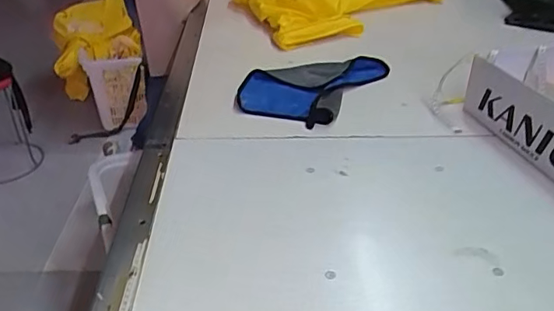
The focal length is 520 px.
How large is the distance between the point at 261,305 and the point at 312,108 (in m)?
0.509

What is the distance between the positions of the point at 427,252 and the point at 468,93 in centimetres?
54.2

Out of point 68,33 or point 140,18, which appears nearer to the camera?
point 140,18

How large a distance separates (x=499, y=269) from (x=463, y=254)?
1.90 inches

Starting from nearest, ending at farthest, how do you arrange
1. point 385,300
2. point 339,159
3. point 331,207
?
point 385,300 < point 331,207 < point 339,159

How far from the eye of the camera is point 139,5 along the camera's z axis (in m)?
1.467

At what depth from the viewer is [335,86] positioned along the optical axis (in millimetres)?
1208

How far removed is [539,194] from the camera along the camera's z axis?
85.4 cm

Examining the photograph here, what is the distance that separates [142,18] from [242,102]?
23.76 inches

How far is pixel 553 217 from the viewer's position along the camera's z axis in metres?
0.804

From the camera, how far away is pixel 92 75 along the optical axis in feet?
8.423

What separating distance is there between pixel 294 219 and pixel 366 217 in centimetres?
11.4

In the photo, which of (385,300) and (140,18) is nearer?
(385,300)

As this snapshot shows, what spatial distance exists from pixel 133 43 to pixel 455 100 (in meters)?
1.706

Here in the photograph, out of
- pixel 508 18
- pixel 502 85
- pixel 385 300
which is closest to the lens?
pixel 385 300

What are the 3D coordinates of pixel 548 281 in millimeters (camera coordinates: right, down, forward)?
(357, 166, 682)

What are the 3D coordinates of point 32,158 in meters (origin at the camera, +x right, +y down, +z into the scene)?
(-1.114, 0.016, 2.371)

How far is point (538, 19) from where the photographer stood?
70.87 inches

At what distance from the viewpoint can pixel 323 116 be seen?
40.47 inches

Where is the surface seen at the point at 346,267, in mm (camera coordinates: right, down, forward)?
(91, 148, 681)

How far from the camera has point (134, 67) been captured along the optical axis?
2.405m

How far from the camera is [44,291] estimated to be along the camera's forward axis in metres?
1.814
